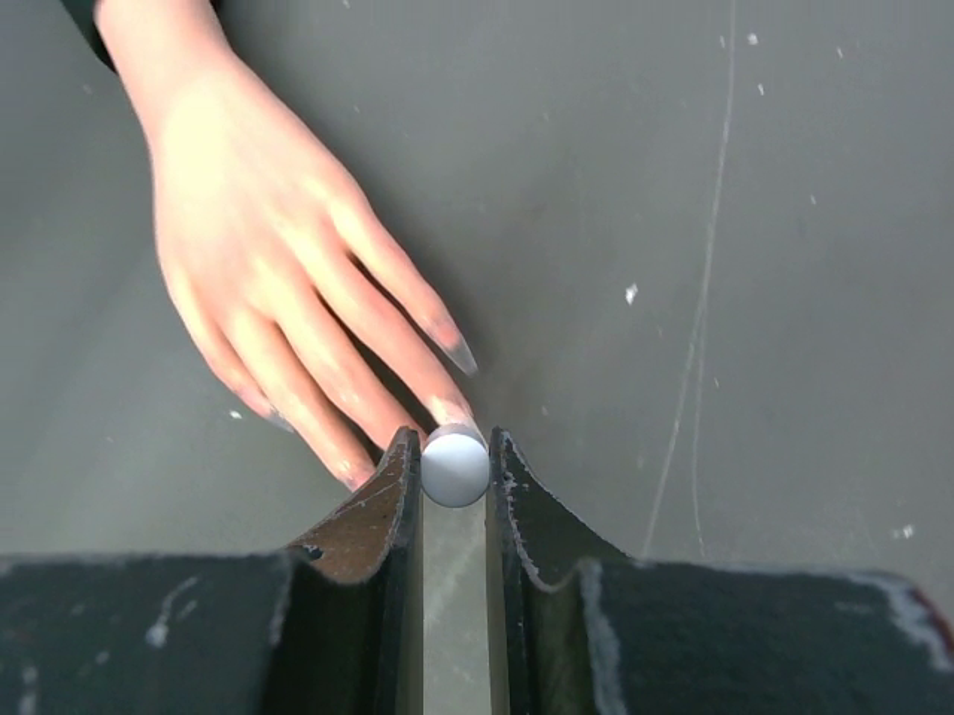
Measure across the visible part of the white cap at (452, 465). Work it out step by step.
Physical span ≈ 1.4 cm
Endpoints: (422, 468), (488, 463)
Apparent span = √((488 − 422)² + (468 − 463)²) = 66 px
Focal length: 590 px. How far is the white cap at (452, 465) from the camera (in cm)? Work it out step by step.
Distance = focal length × physical span ÷ apparent span = 590 × 1.4 ÷ 66 = 12.5 cm
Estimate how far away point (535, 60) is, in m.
0.232
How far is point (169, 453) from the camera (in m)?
0.237
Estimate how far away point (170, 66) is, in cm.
21.6
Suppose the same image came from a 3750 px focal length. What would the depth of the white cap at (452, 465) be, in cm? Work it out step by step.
Distance = focal length × physical span ÷ apparent span = 3750 × 1.4 ÷ 66 = 79.5 cm
